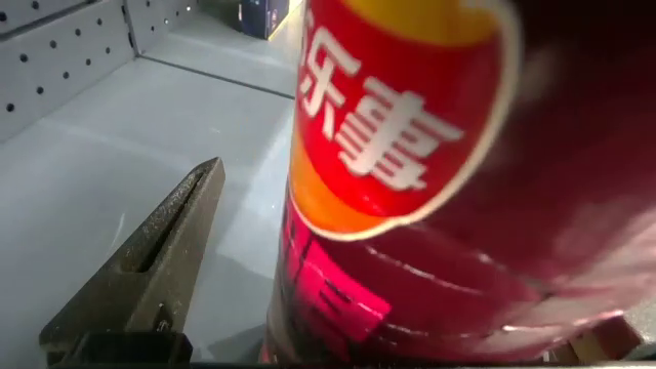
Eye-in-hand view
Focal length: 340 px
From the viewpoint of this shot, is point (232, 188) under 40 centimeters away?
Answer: yes
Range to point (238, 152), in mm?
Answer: 258 millimeters
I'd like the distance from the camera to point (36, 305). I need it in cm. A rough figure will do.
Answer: 16 centimeters
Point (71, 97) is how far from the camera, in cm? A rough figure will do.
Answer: 26 centimeters
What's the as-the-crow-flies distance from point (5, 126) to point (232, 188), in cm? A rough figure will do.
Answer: 15 centimeters
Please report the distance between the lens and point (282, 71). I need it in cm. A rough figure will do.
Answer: 36 centimeters
